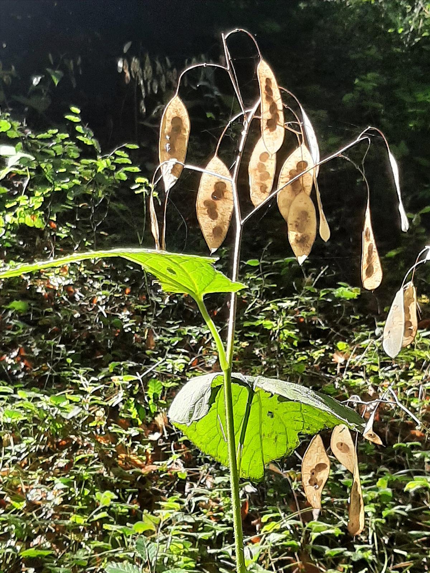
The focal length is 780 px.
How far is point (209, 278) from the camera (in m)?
0.405
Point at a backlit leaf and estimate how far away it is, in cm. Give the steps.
Location: (254, 418)
Opposite edges: (168, 415), (361, 420)
Span in pixels = sqrt((361 - 168)^2 + (420 - 415)^2) = 193 px
Actual span ≈ 12.1 cm
Depth = focal length * actual span / span in pixels = 780 * 12.1 / 193 = 48.9 cm
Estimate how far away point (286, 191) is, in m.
0.492
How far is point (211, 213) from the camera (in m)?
0.495
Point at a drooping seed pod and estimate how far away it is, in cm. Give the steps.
Location: (214, 203)
Opposite edges: (213, 251), (215, 155)
Span in pixels = sqrt((215 - 213)^2 + (251 - 155)^2) = 96 px
Actual span ≈ 6.2 cm
Depth = focal length * actual span / span in pixels = 780 * 6.2 / 96 = 50.4 cm
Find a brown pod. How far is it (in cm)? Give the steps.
Location: (271, 109)
Opposite edges: (262, 59), (275, 152)
Span in pixels = sqrt((275 - 262)^2 + (152 - 59)^2) = 94 px
Actual span ≈ 5.9 cm
Depth = focal length * actual span / span in pixels = 780 * 5.9 / 94 = 49.0 cm
